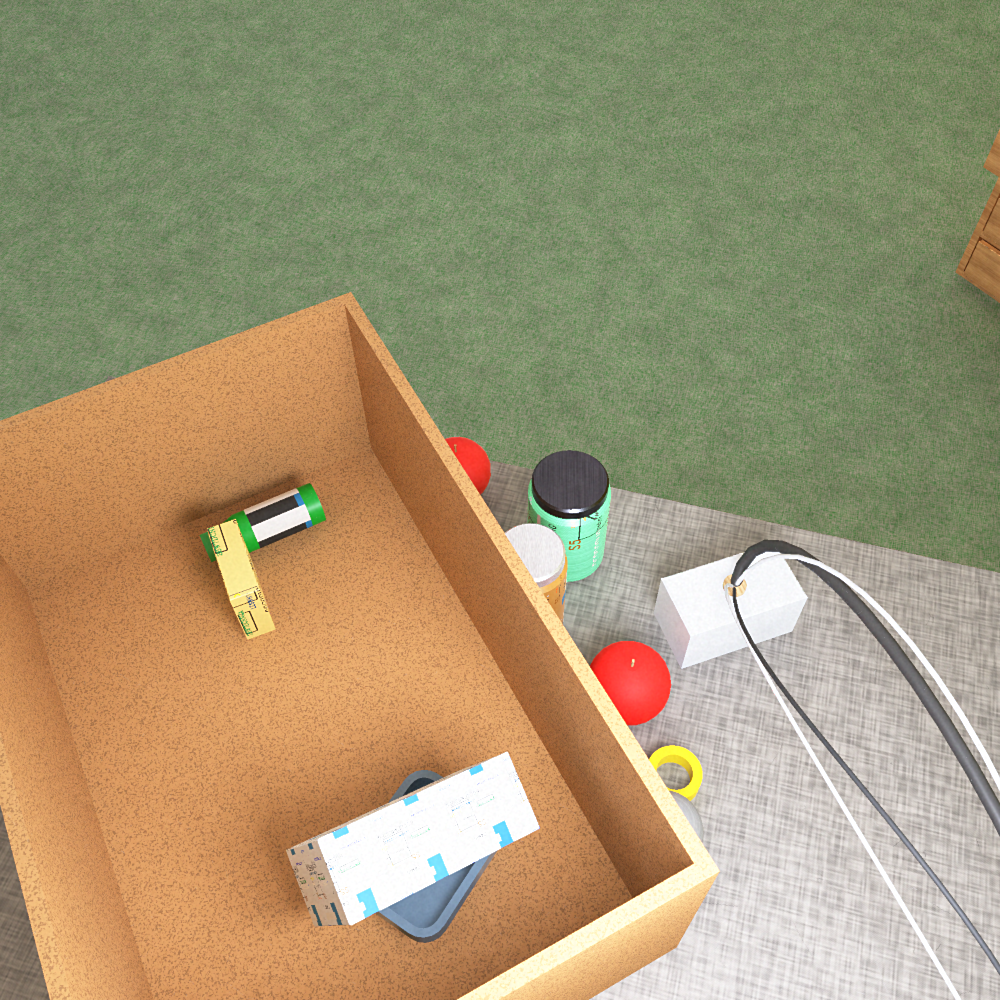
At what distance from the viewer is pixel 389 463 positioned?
108.4cm

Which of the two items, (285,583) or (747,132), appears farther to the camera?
(747,132)

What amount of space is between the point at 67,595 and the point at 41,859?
15.65 inches

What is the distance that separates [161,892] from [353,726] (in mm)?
210

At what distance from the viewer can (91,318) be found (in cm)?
222.6

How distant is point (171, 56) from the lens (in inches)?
109.49

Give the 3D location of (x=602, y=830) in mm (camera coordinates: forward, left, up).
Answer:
(872, -86, -276)

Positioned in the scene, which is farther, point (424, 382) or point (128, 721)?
point (424, 382)

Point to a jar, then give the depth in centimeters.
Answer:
[572,506], 94.9 centimeters

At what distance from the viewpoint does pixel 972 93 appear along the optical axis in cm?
264.2

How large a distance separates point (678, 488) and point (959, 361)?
677 millimetres

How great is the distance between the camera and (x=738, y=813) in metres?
0.913

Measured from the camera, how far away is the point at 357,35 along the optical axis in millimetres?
2827

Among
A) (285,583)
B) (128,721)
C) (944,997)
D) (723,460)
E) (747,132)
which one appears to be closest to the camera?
(944,997)

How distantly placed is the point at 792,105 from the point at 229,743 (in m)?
2.285

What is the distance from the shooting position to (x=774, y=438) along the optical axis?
6.616 ft

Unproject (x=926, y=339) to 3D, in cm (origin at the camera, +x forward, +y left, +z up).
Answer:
(216.0, -88.2, 33.2)

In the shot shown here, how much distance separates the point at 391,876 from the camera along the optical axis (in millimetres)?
743
